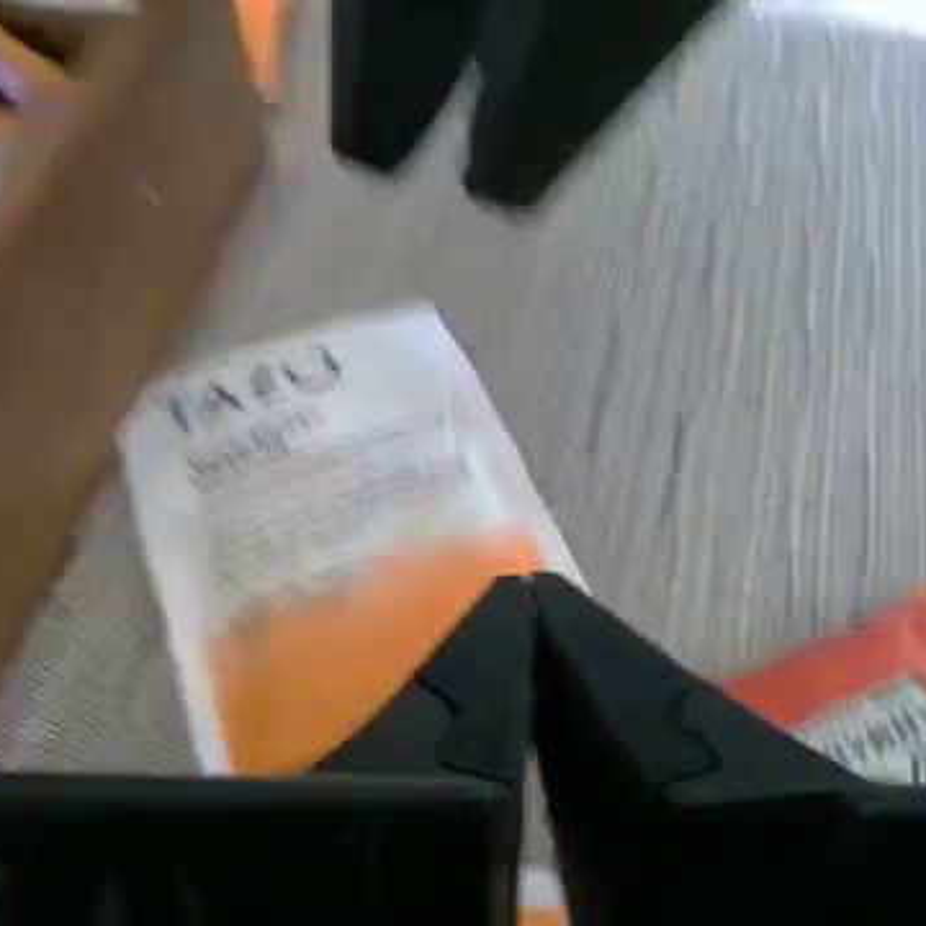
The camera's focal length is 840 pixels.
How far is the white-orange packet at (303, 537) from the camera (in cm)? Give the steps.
Actual span ≈ 6.8 cm
Edge pixels: (163, 611), (508, 432)
Span in pixels = √((508 − 163)² + (611 − 432)²) = 389 px
Distance = focal length × actual span ÷ span in pixels = 840 × 6.8 ÷ 389 = 14.7 cm
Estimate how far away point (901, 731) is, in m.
0.125
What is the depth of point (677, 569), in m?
0.141
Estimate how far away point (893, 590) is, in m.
0.140
